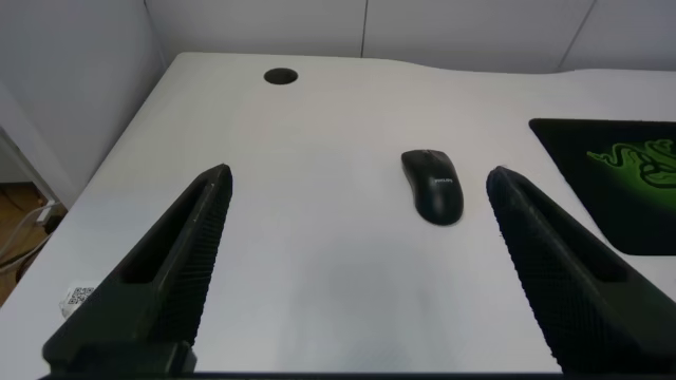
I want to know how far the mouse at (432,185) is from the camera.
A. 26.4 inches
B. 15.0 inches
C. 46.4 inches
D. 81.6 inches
B
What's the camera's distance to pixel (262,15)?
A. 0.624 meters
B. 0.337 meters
A
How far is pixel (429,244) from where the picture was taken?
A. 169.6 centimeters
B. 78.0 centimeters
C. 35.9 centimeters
C
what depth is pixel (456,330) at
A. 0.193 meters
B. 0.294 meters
B
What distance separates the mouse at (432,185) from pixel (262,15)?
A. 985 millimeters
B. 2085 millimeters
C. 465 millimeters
C
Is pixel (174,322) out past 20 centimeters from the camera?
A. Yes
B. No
B
